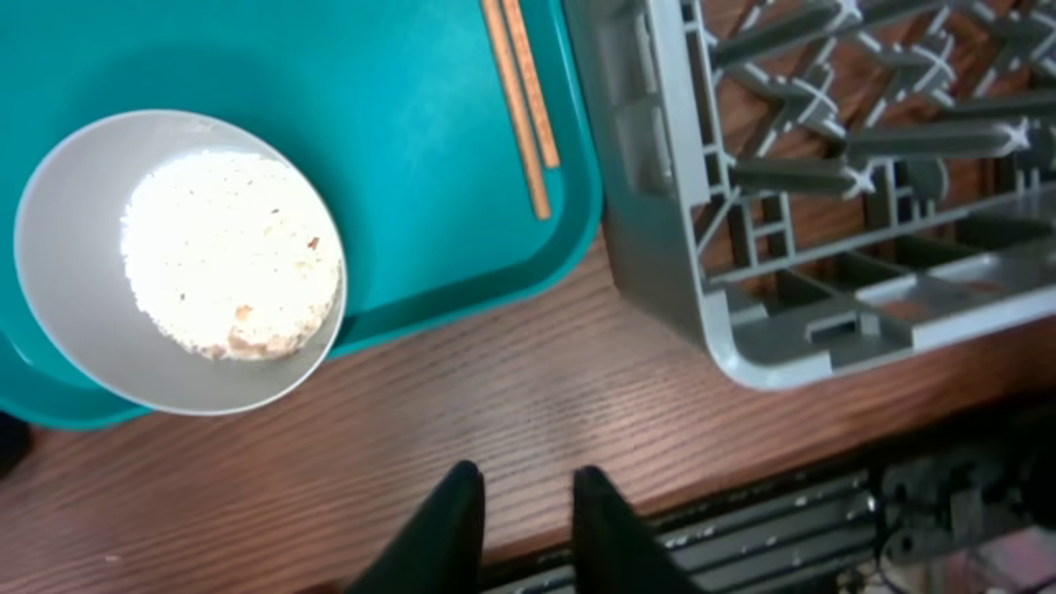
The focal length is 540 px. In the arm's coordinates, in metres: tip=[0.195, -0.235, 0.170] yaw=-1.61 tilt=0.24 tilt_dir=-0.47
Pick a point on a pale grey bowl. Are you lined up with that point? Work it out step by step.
Pale grey bowl: pixel (93, 167)
Spot straight below the gripper: (494, 287)
Error right in the image ~ -0.153 m
Error up in the image ~ 0.054 m
Image right, in the arm's axes = (cos(yaw), sin(yaw)) = (cos(-1.61), sin(-1.61)) = (-0.039, -0.999)
Image up, in the arm's axes = (-sin(yaw), cos(yaw)) = (0.999, -0.039)
Move = error right * image right + error up * image up = -0.153 * (-0.039, -0.999) + 0.054 * (0.999, -0.039) = (0.060, 0.151) m
Target = tip + move = (0.195, -0.235) + (0.060, 0.151) = (0.255, -0.084) m
Length of the move = sqrt(0.060**2 + 0.151**2) = 0.162 m
Lined up (within 0.02 m)? 0.162 >= 0.02, so no
